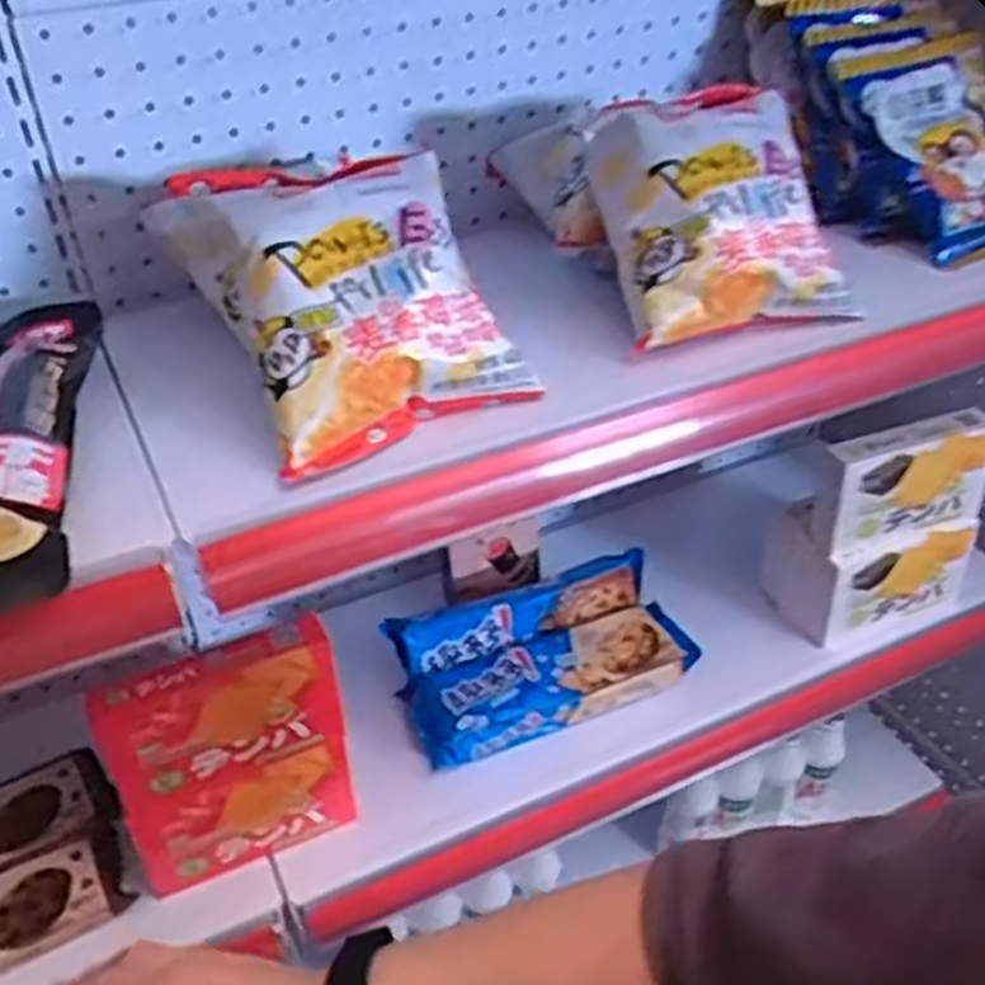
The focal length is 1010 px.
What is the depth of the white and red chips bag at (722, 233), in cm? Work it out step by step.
Opposite edges: (680, 99), (747, 324)
Physical size: about 14.3 cm
Size in pixels = sqrt((747 - 680)^2 + (324 - 99)^2) = 235 px
Distance = focal length * physical size / size in pixels = 1010 * 14.3 / 235 = 61.5 cm
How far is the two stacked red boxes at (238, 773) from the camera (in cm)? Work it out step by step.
Opposite edges: (117, 797), (344, 716)
Physical size: about 15.7 cm
Size in pixels = sqrt((344 - 117)^2 + (797 - 716)^2) = 241 px
Distance = focal length * physical size / size in pixels = 1010 * 15.7 / 241 = 65.8 cm
